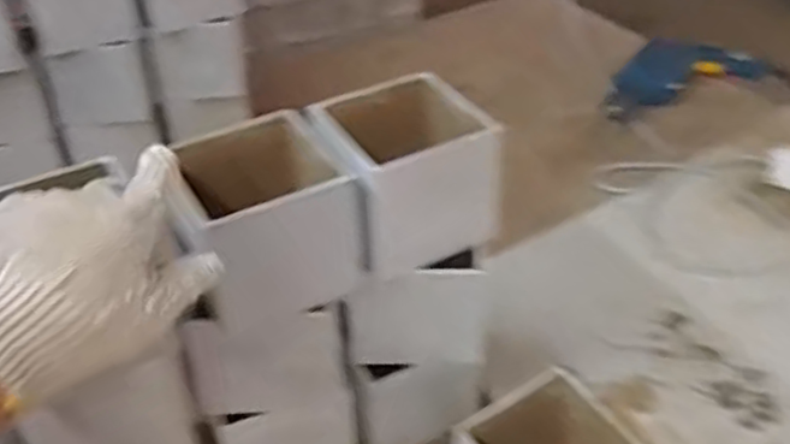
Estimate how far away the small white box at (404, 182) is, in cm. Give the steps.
Edges: (379, 83), (440, 266)
Real size ≈ 16.1 cm
Size in the image = √((440 − 379)² + (266 − 83)²) = 193 px
Focal length ≈ 800 px
Distance from the camera = focal length × real size / size in the image = 800 × 16.1 / 193 = 66.7 cm
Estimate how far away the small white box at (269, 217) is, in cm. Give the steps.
Edges: (245, 122), (307, 312)
Real size ≈ 15.5 cm
Size in the image = √((307 − 245)² + (312 − 122)²) = 200 px
Distance from the camera = focal length × real size / size in the image = 800 × 15.5 / 200 = 62.0 cm
